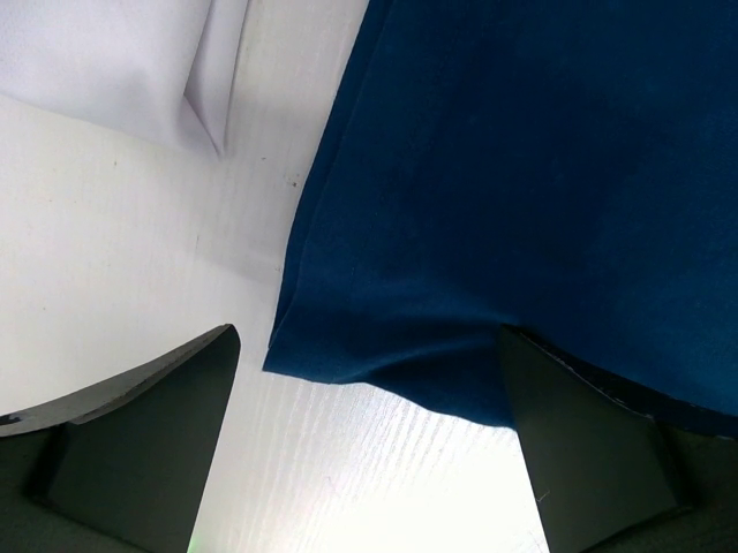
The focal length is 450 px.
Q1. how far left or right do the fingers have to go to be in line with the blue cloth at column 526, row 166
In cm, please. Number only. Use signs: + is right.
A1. +5.0

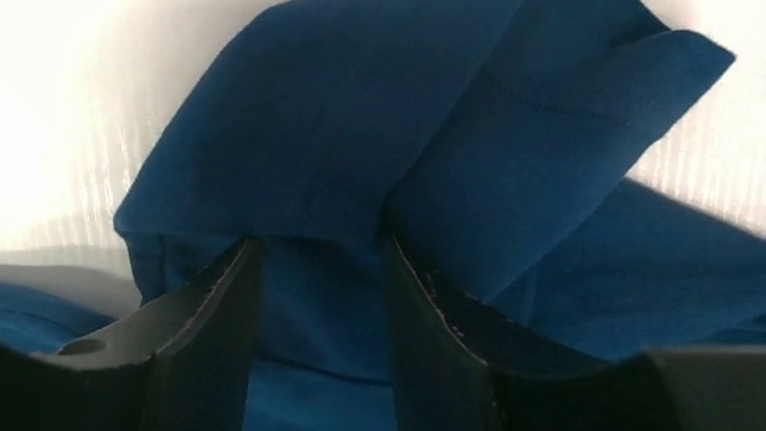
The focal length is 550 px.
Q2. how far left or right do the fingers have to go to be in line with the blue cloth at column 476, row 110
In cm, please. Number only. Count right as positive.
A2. +4.0

